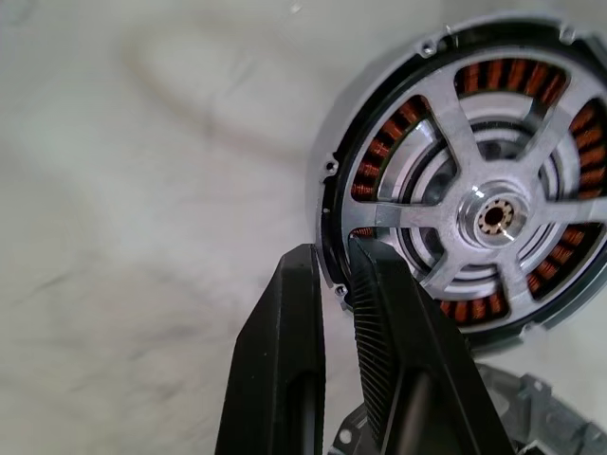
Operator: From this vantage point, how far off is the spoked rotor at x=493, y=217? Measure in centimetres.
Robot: 11.5 cm
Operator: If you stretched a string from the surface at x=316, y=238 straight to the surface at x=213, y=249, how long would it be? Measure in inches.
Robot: 1.3 in
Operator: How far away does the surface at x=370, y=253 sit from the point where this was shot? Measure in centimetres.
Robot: 8.8 cm
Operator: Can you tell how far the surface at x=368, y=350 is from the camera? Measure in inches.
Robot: 2.8 in
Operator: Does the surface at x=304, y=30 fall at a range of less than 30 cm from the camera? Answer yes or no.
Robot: Yes
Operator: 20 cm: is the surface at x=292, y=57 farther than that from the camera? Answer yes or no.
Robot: No
